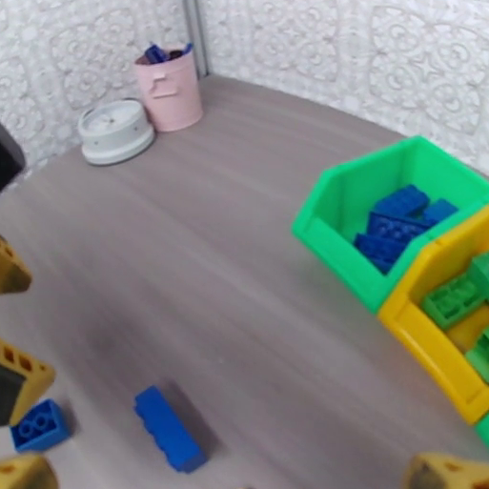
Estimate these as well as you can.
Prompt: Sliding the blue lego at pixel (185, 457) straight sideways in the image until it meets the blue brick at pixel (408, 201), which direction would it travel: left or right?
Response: Right.

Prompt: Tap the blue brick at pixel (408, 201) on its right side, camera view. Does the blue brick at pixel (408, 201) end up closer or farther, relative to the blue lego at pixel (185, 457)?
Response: Closer.

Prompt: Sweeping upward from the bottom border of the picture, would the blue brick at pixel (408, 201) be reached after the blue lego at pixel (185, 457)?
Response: Yes.

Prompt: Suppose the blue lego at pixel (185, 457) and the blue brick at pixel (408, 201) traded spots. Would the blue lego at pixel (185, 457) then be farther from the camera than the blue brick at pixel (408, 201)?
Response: Yes.

